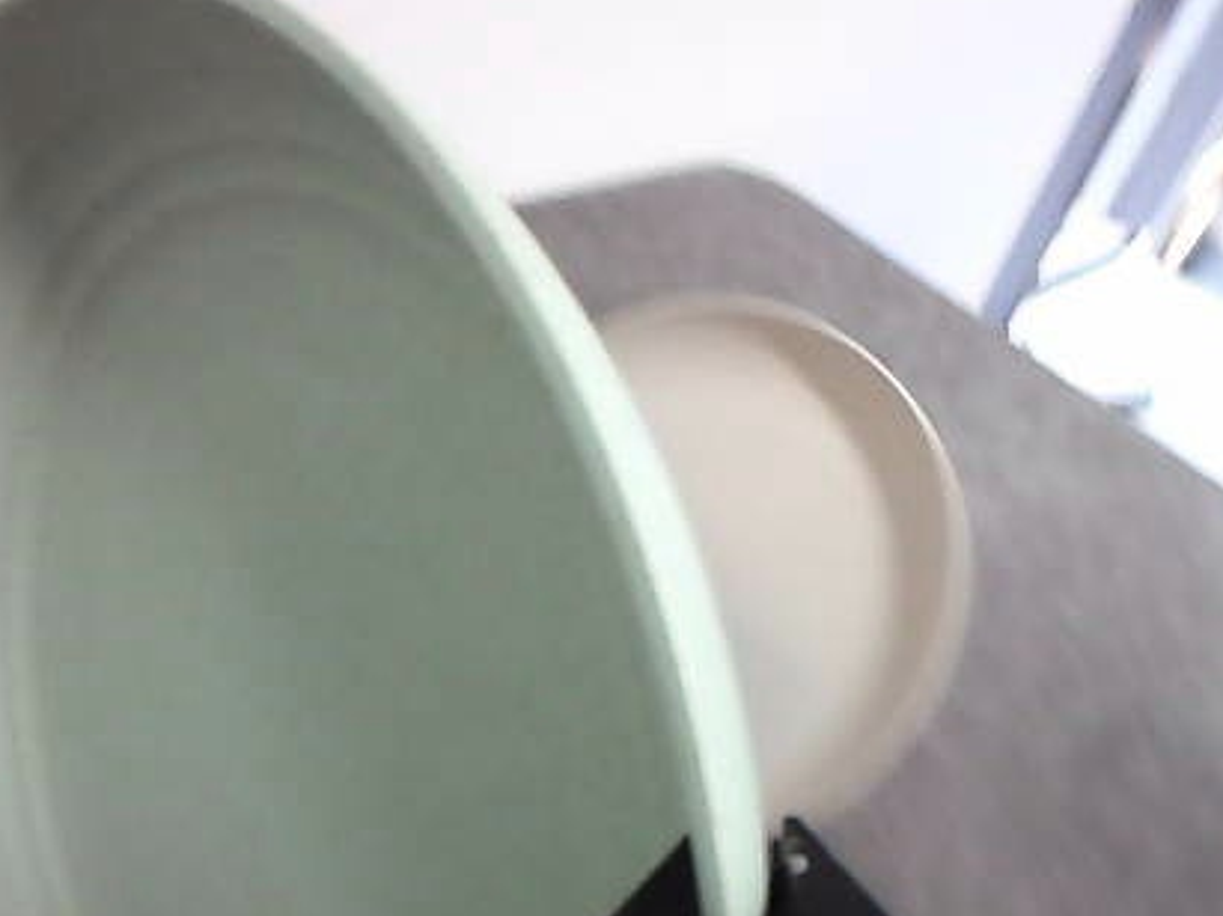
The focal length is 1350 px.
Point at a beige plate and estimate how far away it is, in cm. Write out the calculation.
Position in the image: (801, 563)
Edge pixels: (741, 295), (900, 756)
Apparent size = √((900 - 741)² + (756 - 295)²) = 488 px
Real size ≈ 18.1 cm
Depth = focal length · real size / apparent size = 1350 · 18.1 / 488 = 50.1 cm
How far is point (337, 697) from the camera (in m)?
0.180
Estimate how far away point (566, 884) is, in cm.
15.8
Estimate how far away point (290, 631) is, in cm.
18.4
